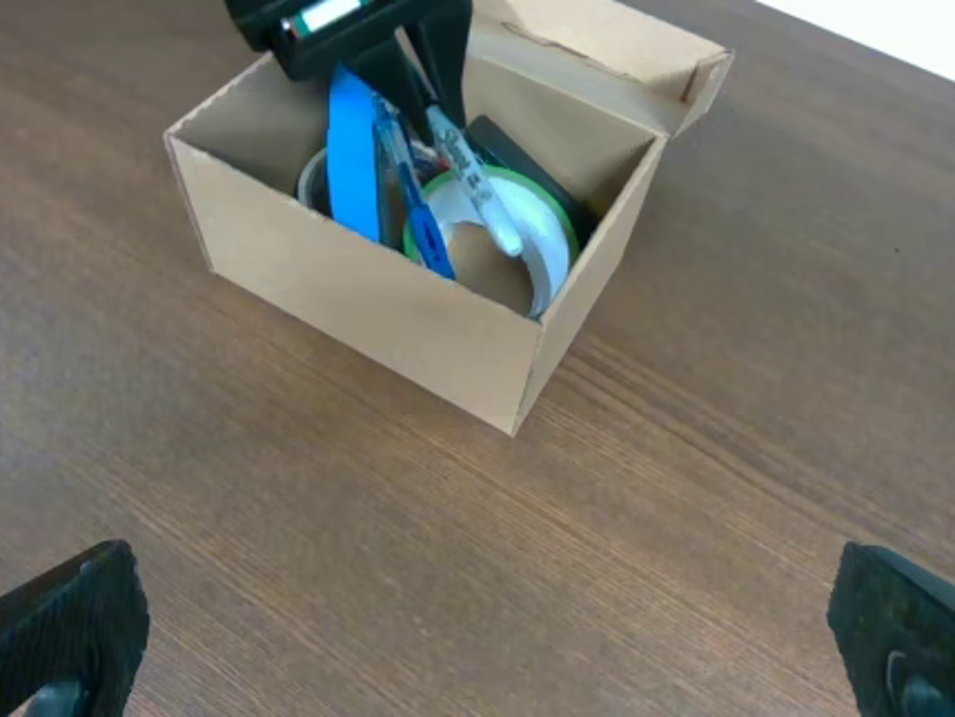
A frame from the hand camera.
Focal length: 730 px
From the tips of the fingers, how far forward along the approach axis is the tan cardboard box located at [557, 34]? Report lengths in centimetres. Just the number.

43.5

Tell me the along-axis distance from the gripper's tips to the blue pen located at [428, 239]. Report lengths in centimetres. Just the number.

26.6

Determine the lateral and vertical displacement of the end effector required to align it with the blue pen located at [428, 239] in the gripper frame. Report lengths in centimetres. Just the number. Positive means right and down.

(-3.4, 4.3)

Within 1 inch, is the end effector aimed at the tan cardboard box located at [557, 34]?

no

